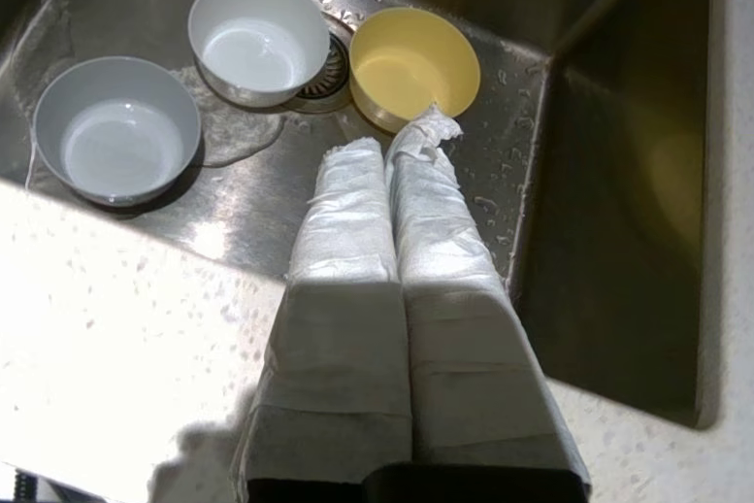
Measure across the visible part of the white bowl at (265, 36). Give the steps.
Real size ≈ 11.8 cm
Edges: (196, 58), (323, 19)
Size in the image = √((323 − 196)² + (58 − 19)²) = 133 px
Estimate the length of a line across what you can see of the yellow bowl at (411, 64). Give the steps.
Real size ≈ 11.1 cm
Edges: (353, 81), (472, 48)
Size in the image = √((472 − 353)² + (81 − 48)²) = 123 px
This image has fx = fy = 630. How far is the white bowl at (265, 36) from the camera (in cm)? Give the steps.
Depth = focal length × real size ÷ size in the image = 630 × 11.8 ÷ 133 = 55.9 cm
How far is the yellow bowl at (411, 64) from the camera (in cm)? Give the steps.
Depth = focal length × real size ÷ size in the image = 630 × 11.1 ÷ 123 = 56.9 cm
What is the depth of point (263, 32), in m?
0.571
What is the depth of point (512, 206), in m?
0.560
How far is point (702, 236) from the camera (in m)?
0.338
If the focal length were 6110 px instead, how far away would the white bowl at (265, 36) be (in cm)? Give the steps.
Depth = focal length × real size ÷ size in the image = 6110 × 11.8 ÷ 133 = 542.1 cm
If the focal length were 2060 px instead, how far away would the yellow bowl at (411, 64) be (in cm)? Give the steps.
Depth = focal length × real size ÷ size in the image = 2060 × 11.1 ÷ 123 = 185.9 cm
